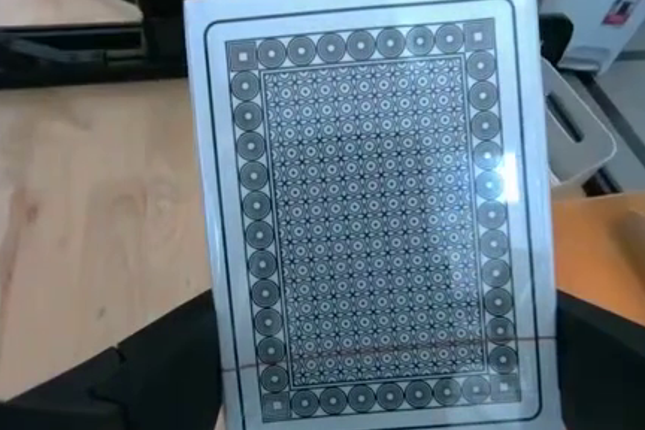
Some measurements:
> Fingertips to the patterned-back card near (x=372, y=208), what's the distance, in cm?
Approx. 2.7cm
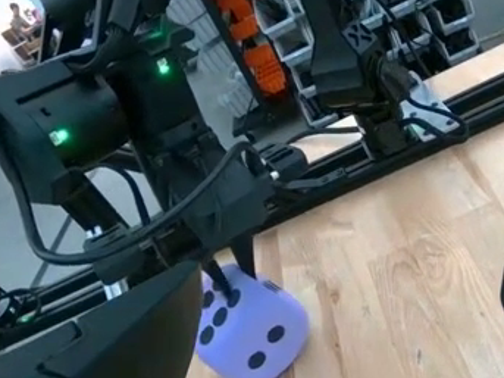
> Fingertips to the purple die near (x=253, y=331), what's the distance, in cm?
Approx. 31.5cm
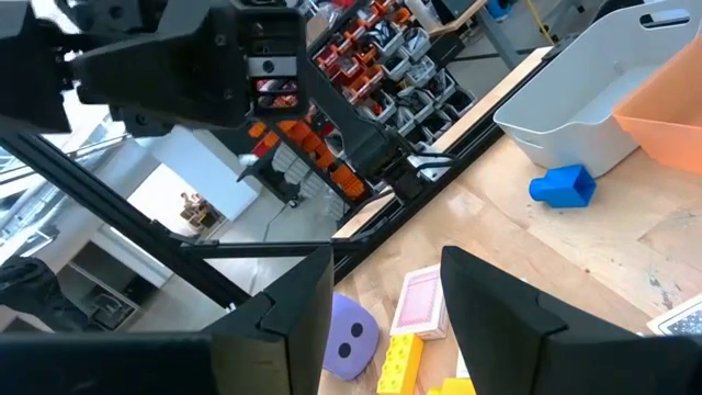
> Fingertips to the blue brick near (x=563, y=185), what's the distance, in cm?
Approx. 32.8cm
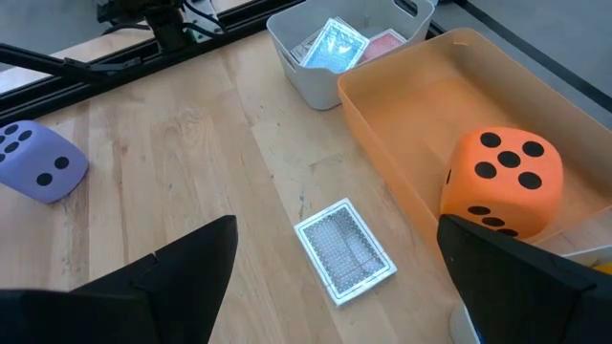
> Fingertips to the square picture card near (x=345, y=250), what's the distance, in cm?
Approx. 20.4cm
